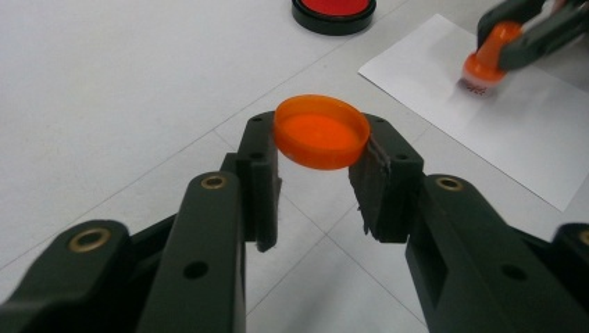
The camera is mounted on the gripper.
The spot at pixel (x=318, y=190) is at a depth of 160 millimeters.
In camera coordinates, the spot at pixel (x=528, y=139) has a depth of 184 millimeters.
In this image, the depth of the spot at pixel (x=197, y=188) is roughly 73 millimeters.
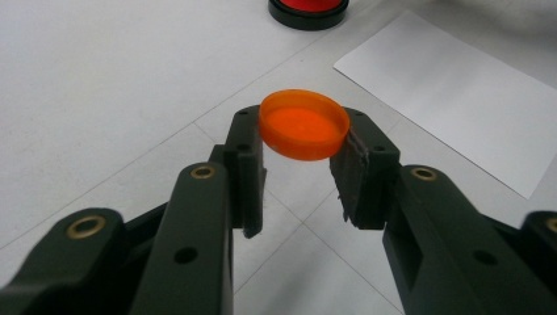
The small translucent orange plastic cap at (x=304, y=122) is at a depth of 107 millimeters.
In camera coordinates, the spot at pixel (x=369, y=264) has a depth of 135 millimeters.
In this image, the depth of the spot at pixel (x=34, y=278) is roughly 49 millimeters.
